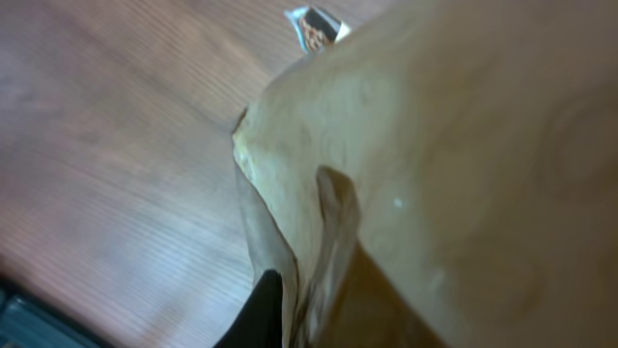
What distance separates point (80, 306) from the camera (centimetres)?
37.1 cm

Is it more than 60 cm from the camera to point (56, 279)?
nope

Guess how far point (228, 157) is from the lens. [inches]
12.8 in

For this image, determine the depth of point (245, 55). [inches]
12.1 in

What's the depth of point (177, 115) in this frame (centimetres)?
32.3 cm

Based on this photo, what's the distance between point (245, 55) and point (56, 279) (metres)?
0.344 m

